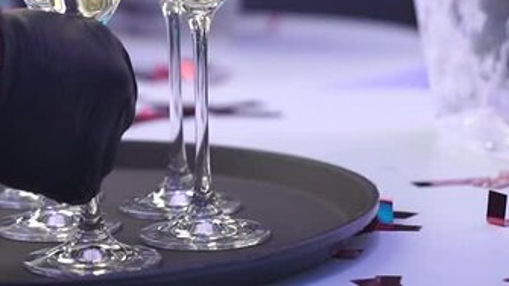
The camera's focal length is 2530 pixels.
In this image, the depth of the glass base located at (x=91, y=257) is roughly 114.1 centimetres.
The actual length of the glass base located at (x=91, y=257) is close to 6.1 centimetres.
